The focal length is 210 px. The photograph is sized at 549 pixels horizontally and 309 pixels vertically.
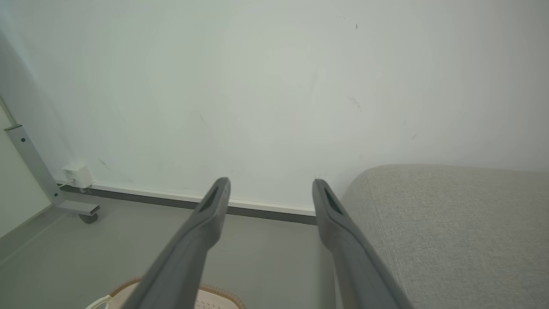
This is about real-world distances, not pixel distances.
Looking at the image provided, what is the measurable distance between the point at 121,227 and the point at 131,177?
19.5 centimetres

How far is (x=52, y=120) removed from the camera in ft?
2.483

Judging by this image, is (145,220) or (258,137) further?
(145,220)

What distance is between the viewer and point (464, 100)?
46.8 centimetres

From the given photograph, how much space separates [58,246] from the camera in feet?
2.247

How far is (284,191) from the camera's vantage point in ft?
2.345

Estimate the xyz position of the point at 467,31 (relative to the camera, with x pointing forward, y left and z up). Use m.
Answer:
(0.400, -0.399, 0.287)

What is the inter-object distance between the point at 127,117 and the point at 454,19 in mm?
906

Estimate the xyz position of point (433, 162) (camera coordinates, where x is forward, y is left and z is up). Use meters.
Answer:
(0.558, -0.438, 0.023)

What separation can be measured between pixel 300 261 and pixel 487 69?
660 mm

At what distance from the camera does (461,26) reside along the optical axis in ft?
1.310

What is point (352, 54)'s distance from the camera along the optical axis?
0.470m

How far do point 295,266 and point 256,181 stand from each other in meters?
0.293

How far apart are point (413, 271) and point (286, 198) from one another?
50.2cm

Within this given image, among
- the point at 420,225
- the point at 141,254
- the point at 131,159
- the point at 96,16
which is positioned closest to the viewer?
the point at 420,225

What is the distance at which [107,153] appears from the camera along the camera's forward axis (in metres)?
0.785

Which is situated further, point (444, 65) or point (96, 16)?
point (96, 16)

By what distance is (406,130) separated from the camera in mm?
531

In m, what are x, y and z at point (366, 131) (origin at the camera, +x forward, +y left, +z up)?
(0.554, -0.247, 0.106)

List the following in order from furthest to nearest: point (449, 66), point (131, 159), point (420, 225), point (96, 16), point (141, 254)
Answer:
point (131, 159) > point (141, 254) > point (96, 16) > point (449, 66) > point (420, 225)

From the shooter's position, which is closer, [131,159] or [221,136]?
[221,136]

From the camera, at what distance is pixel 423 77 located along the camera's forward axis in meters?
0.462

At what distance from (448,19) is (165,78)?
2.260 feet
